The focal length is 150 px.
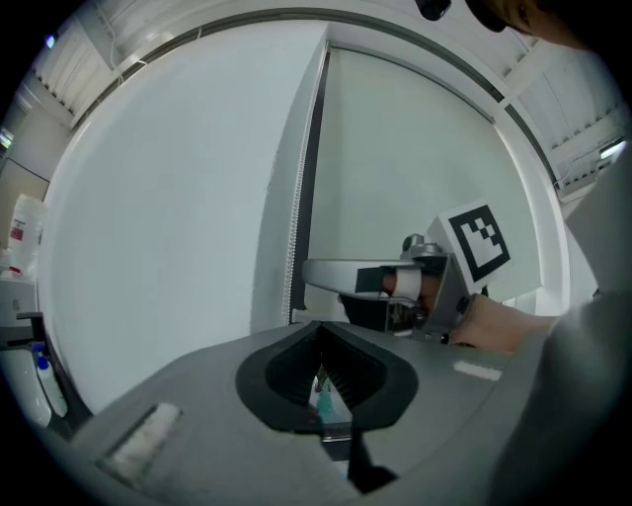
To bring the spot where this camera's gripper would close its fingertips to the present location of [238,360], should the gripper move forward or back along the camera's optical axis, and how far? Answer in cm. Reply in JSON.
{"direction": "back", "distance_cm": 5.5}

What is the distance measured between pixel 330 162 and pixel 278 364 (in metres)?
0.367

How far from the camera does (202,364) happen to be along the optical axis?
4.7 cm

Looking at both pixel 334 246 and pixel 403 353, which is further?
pixel 334 246

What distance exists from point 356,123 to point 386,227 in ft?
1.073

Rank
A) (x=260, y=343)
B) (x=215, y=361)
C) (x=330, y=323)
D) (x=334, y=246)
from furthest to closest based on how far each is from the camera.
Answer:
(x=334, y=246), (x=330, y=323), (x=260, y=343), (x=215, y=361)

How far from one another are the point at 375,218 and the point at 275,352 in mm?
298

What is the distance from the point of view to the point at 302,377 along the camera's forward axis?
0.079 m

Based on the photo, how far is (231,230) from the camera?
8.4cm

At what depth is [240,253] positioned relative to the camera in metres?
0.084

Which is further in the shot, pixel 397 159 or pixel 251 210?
pixel 397 159

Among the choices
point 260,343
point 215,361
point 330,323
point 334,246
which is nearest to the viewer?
point 215,361

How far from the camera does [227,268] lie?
8.1cm

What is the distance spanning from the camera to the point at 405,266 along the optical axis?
10.1 centimetres

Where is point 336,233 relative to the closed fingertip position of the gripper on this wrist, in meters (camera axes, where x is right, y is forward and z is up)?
(0.030, 0.179, 0.088)

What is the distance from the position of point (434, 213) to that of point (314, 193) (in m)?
0.296

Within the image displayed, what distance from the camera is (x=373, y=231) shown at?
0.292 m

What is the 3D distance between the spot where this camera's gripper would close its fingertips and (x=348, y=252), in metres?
0.188

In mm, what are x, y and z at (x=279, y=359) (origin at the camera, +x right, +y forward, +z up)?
(-18, 63, -53)

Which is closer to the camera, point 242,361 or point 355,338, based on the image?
point 242,361

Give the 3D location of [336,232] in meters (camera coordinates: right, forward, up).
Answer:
(0.038, 0.289, 0.037)

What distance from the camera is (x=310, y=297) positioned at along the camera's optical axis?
0.268 meters

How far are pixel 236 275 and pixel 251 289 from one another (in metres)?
0.012

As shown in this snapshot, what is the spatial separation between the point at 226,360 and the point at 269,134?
15.0 centimetres

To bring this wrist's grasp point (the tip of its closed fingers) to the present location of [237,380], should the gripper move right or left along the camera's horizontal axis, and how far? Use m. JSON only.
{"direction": "left", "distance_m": 0.037}

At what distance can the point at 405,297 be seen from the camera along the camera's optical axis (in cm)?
10.1

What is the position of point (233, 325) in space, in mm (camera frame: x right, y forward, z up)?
(-50, 77, -44)
